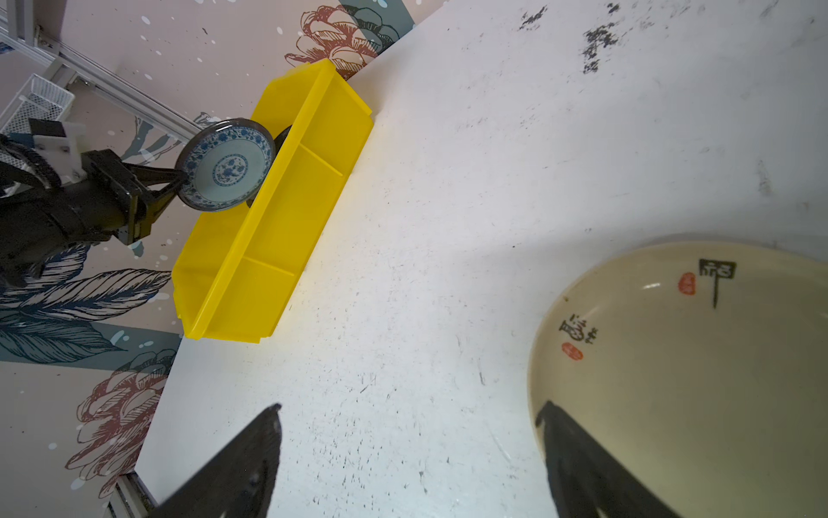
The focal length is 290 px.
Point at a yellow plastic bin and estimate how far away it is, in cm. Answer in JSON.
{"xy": [246, 254], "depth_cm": 35.4}
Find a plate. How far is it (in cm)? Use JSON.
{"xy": [225, 160], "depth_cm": 43.4}
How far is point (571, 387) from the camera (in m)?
0.178
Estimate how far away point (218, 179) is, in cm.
43.6
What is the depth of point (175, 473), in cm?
45.9
